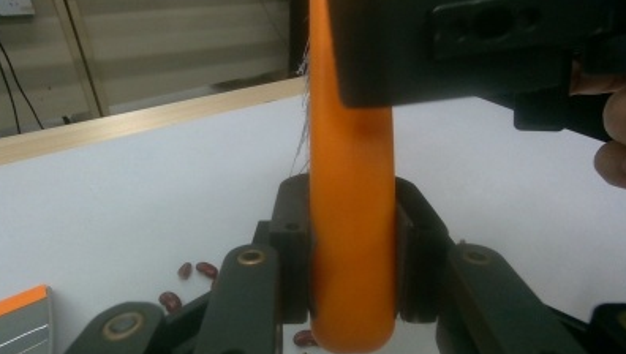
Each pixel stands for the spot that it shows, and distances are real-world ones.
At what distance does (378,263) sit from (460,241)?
200 mm

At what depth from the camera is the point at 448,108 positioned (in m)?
0.472

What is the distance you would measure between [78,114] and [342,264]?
4.909 feet

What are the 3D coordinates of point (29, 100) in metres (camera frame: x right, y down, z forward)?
(-0.942, -0.254, 1.130)

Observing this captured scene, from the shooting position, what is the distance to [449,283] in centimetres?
7.0

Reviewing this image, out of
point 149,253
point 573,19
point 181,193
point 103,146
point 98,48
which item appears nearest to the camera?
point 573,19

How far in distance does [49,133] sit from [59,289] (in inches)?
9.98

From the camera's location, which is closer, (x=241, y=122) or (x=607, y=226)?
(x=607, y=226)

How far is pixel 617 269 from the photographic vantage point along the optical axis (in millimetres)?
246

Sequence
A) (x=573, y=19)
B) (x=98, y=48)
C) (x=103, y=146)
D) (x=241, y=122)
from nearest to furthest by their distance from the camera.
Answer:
(x=573, y=19) < (x=103, y=146) < (x=241, y=122) < (x=98, y=48)

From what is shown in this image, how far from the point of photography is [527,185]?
0.327m

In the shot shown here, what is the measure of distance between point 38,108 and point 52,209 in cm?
120.2

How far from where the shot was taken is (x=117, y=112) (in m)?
1.371

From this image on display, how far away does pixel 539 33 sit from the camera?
0.233 ft

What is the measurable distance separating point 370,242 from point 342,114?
0.031m

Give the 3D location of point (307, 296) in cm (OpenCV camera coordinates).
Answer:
(-0.1, 2.8, 8.0)

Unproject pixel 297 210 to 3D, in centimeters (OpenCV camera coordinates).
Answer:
(-0.4, 0.8, 8.5)

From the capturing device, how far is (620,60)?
0.239 feet

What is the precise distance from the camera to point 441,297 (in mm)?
76

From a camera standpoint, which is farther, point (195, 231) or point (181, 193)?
point (181, 193)

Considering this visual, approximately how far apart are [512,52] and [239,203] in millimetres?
230

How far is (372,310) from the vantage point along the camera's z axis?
0.269 ft

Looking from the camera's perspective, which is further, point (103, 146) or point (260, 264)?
point (103, 146)
